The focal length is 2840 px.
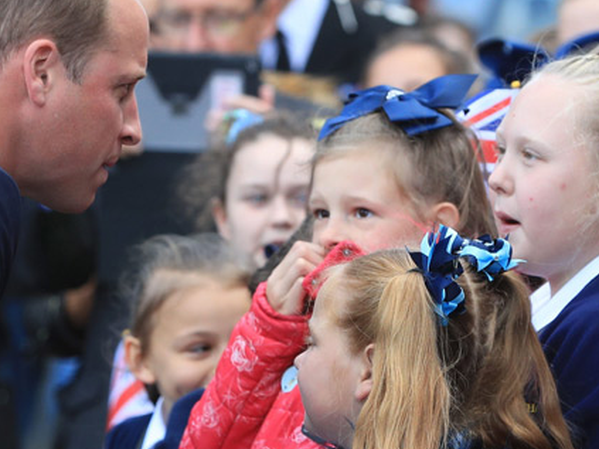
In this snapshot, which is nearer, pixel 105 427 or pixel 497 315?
pixel 497 315

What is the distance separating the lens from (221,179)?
9.04 meters

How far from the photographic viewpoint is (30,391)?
42.8ft

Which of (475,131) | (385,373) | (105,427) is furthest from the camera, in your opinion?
(105,427)

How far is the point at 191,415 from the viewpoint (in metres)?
6.34

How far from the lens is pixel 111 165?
628 cm

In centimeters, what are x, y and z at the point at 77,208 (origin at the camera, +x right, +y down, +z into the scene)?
(-48, -3, 616)

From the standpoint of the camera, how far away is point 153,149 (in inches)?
403

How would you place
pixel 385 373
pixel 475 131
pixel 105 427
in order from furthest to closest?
pixel 105 427 → pixel 475 131 → pixel 385 373

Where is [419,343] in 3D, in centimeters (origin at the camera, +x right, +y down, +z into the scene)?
(22, 22, 530)

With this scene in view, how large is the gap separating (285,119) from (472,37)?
23.8 feet

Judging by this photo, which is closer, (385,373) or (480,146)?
(385,373)

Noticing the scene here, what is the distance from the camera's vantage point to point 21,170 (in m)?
5.93

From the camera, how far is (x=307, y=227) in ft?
23.0

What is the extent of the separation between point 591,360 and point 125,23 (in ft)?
3.89

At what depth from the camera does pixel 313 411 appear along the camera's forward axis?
5.49m

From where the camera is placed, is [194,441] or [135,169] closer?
[194,441]

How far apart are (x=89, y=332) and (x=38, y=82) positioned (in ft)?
15.4

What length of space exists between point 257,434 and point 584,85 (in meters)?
1.04

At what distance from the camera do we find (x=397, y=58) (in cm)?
1066

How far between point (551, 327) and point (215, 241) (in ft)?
8.33

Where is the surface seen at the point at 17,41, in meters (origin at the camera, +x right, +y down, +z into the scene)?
(-0.57, -0.37, 5.69)

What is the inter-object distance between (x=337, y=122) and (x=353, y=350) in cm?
153
